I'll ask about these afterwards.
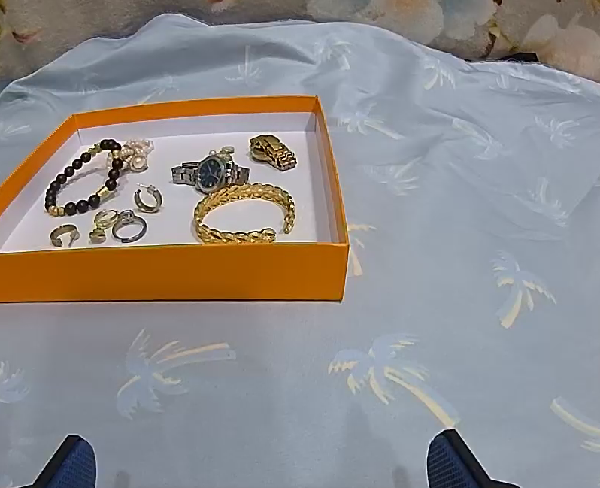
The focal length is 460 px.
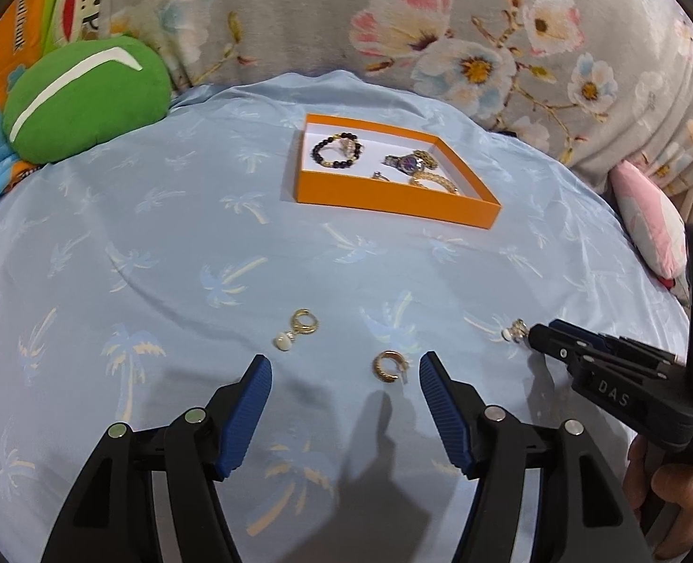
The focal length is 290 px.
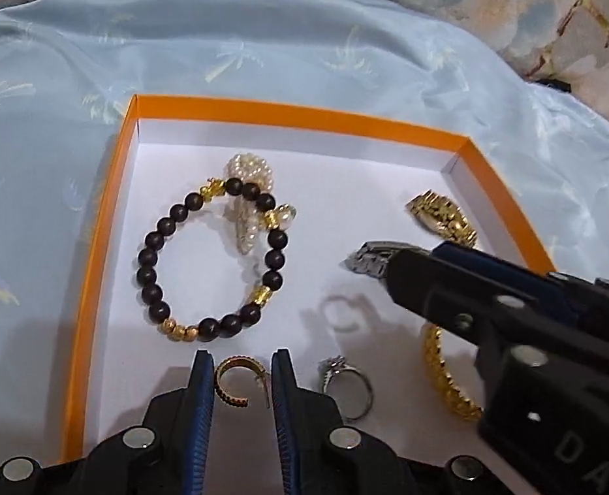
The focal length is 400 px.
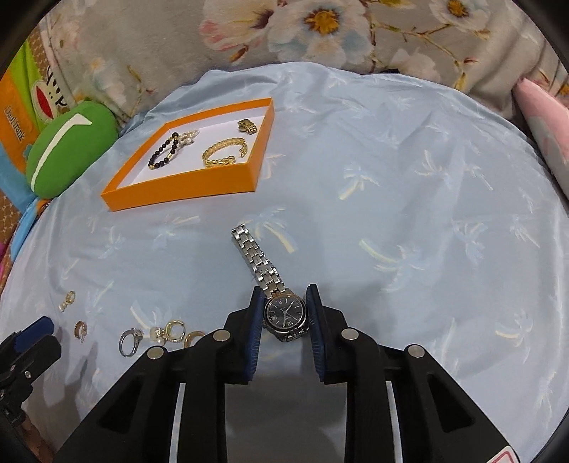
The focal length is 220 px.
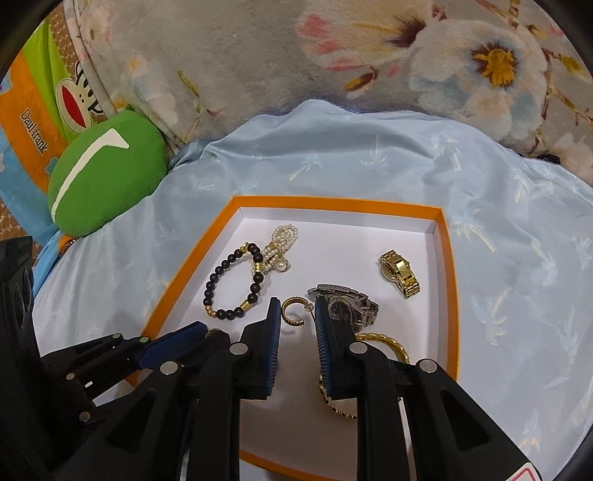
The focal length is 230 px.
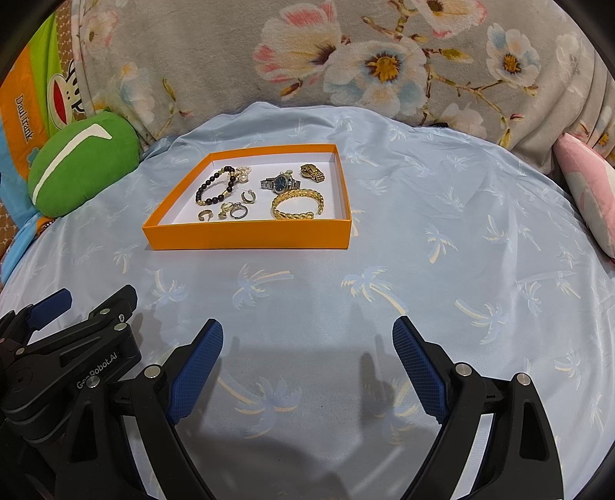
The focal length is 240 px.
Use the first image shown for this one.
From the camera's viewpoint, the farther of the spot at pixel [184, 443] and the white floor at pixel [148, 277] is the white floor at pixel [148, 277].
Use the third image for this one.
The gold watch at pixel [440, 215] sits 21.2 cm from the camera.
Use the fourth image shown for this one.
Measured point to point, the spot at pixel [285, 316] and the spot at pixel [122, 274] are 15.4 cm apart.
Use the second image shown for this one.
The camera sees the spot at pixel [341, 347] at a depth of 15.4 cm.
